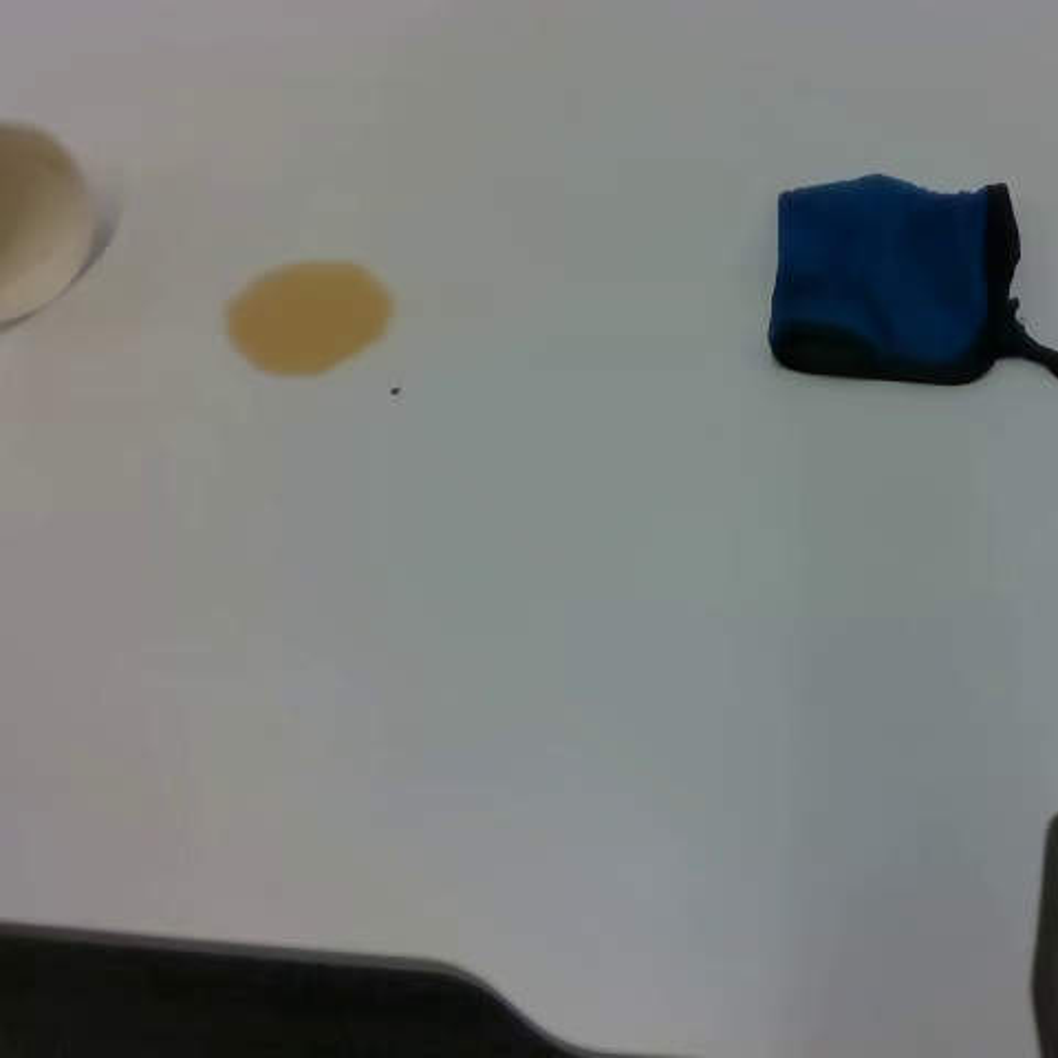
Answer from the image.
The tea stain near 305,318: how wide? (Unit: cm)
approx. 6.9cm
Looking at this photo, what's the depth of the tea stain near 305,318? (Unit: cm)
approx. 62.0cm
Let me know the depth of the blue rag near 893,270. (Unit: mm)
approx. 616mm
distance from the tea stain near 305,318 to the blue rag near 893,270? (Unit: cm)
approx. 27.1cm
